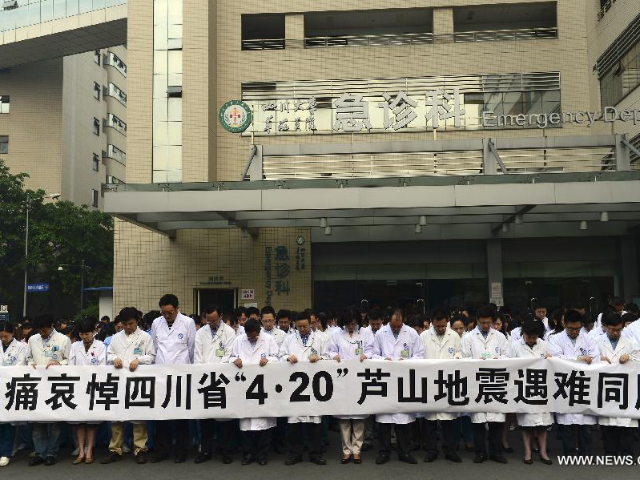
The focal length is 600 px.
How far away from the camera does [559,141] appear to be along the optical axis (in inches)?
673

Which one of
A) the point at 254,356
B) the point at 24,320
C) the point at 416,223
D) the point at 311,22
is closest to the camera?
the point at 254,356

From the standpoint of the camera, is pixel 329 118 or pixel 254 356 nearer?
pixel 254 356

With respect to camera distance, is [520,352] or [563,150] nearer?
[520,352]

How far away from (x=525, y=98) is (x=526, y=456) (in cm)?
1590

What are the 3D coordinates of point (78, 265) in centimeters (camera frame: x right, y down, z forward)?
(-1339, 142, 3313)

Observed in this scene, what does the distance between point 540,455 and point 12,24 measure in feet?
117

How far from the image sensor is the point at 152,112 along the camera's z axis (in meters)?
20.0

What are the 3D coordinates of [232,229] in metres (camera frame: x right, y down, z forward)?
(-2.81, -0.34, 19.30)

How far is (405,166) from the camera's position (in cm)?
1959

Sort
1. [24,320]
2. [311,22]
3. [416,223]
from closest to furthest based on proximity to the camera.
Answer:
[24,320], [416,223], [311,22]

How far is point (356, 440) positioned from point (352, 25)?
59.8 ft

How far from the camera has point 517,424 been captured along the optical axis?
8.19 m

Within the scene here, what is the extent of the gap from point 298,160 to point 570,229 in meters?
9.12

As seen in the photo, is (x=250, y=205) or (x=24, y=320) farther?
(x=250, y=205)

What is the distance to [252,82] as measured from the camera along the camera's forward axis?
21002 millimetres

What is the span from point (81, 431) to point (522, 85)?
59.3 ft

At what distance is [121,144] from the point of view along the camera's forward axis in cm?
4967

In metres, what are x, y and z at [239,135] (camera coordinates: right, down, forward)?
(-2.78, -3.58, 20.58)

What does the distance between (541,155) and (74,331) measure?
606 inches

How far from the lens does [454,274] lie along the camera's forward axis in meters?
20.1

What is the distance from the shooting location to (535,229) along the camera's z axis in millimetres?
19230

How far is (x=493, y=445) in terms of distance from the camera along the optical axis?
7463 millimetres
